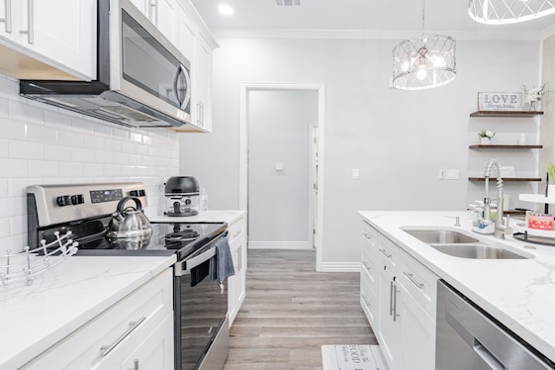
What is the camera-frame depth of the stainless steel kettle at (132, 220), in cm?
146.1
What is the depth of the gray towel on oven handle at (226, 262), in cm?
179.4
